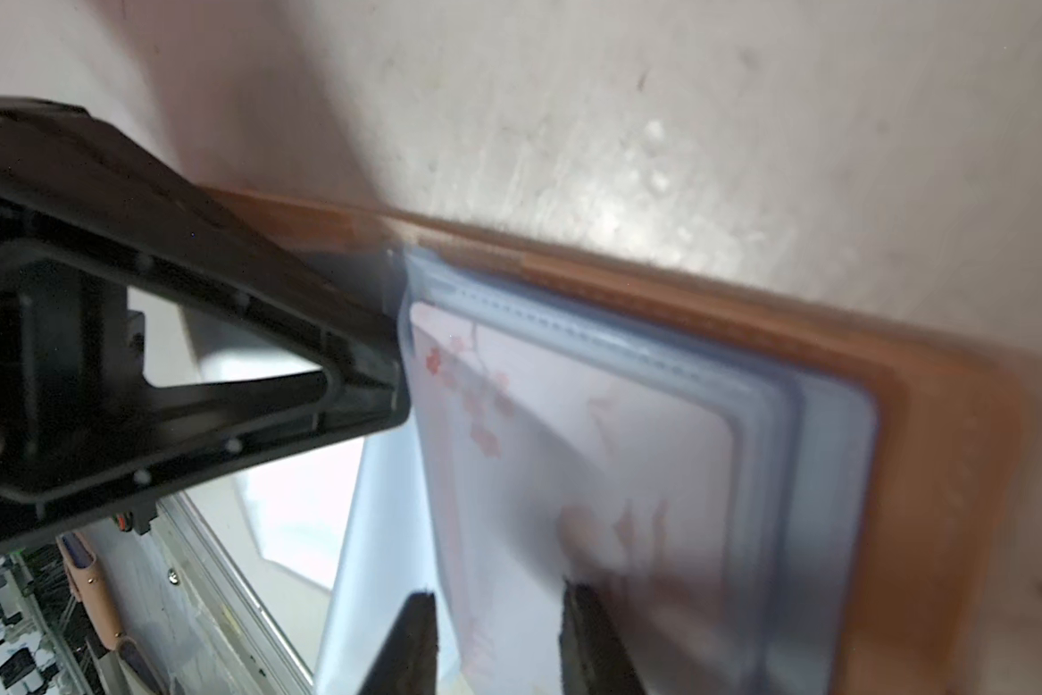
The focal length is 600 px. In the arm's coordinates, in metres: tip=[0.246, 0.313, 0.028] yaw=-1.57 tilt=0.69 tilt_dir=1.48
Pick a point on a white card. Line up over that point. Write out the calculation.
White card: pixel (604, 451)
Where the gripper would land: (556, 571)
Offset right in the image: about 0.007 m
Offset up in the image: about 0.027 m
Image right, in the arm's axes = (cos(yaw), sin(yaw)) = (cos(-1.57), sin(-1.57)) = (0.001, -1.000)
Image up, in the arm's axes = (-sin(yaw), cos(yaw)) = (1.000, 0.001)
Move = offset right * image right + offset up * image up = 0.007 * (0.001, -1.000) + 0.027 * (1.000, 0.001) = (0.027, -0.007) m
New position = tip + move = (0.246, 0.313) + (0.027, -0.007) = (0.273, 0.306) m
Distance to move = sqrt(0.027^2 + (-0.007)^2) = 0.028 m
Already lined up (within 0.02 m)? 0.028 >= 0.02, so no
